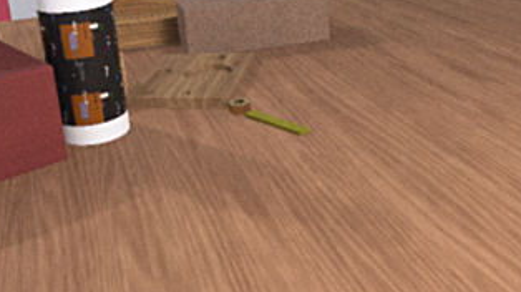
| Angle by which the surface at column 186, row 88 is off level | 2° |
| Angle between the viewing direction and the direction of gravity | 66° |
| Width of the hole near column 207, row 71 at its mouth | 4.6 cm |
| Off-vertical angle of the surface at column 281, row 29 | 0° |
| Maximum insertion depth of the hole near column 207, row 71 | 0.5 cm |
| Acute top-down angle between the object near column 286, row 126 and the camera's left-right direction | 47° |
